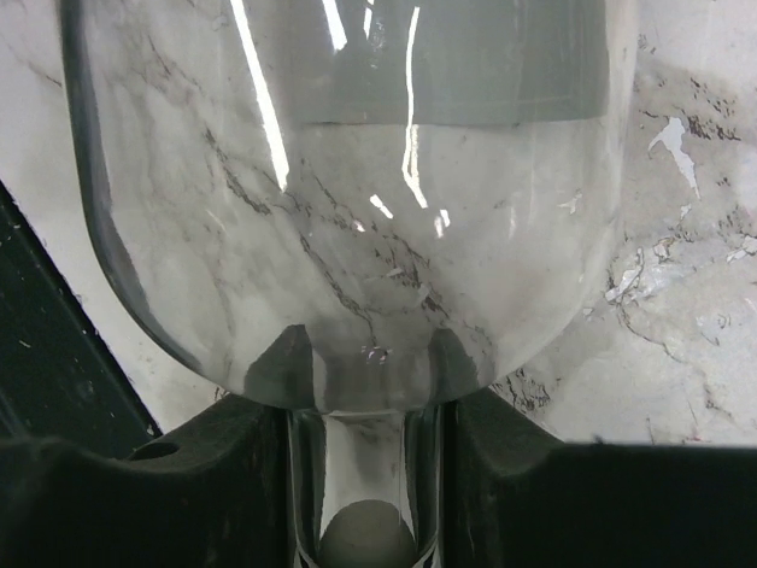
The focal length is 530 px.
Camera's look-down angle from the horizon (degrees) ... 74
